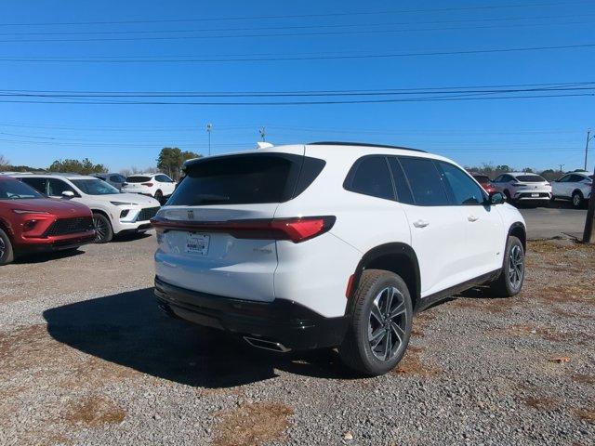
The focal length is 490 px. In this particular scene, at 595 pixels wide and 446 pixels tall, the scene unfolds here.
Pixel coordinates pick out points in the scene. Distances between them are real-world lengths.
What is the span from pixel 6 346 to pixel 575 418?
15.6 ft

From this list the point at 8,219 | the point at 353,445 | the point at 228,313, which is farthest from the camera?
the point at 8,219

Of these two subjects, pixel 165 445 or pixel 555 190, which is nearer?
pixel 165 445

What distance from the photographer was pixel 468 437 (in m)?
2.97

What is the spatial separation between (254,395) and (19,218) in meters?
6.93

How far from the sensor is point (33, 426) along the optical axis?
3.17 metres

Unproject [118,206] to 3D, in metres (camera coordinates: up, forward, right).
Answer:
(0.39, 11.77, -4.27)

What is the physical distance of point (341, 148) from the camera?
3.93 m

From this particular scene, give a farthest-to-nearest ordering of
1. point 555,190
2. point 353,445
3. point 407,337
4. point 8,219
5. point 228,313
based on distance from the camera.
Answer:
point 555,190 > point 8,219 > point 407,337 > point 228,313 > point 353,445

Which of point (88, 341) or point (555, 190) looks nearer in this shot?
point (88, 341)

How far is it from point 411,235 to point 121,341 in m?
2.90

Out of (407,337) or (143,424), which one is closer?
(143,424)

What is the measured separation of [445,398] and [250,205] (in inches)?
76.0

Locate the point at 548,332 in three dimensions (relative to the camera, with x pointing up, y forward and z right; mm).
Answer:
(-1091, 4926, 2503)

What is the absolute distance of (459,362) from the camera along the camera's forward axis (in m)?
4.11

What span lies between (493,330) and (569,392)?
1444mm

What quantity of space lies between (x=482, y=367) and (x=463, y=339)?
70 cm

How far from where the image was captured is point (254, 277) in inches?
130

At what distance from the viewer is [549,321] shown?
5.31m

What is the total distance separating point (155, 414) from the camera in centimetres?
330

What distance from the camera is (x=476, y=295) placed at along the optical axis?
6.49 meters

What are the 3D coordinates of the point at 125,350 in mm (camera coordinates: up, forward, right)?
(-1163, 4488, -1570)

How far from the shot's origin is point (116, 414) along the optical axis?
331 cm
